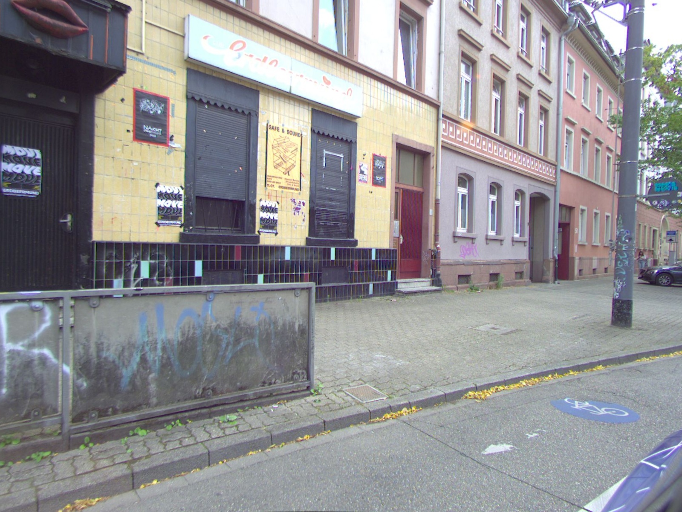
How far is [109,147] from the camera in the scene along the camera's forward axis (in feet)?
18.9

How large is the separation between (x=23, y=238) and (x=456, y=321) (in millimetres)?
6884

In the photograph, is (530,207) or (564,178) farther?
(564,178)

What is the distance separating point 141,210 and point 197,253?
1053 millimetres

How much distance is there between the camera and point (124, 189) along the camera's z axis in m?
5.97

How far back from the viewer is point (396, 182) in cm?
1088

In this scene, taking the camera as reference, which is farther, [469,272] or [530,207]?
[530,207]

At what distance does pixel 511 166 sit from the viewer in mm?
15462

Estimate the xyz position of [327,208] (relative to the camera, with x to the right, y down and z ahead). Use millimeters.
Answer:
(-306, -973, 8961)

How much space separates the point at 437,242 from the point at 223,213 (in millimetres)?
6718

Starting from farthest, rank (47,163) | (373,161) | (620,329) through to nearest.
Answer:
(373,161)
(620,329)
(47,163)

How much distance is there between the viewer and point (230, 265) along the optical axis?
716cm

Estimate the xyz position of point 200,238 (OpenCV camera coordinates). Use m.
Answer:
(-2.29, -0.27, 6.73)

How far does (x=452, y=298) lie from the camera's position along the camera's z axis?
35.0ft

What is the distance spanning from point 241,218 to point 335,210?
2.34 m

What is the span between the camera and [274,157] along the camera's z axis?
25.8ft

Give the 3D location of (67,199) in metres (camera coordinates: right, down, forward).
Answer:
(-3.73, -0.74, 5.56)

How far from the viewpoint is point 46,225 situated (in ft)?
17.8

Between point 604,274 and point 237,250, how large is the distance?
24.6m

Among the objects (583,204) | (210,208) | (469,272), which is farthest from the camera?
(583,204)

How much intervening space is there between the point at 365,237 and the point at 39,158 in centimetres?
649

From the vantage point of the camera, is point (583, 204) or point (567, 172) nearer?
point (567, 172)

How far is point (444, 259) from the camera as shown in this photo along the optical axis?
12.5 meters
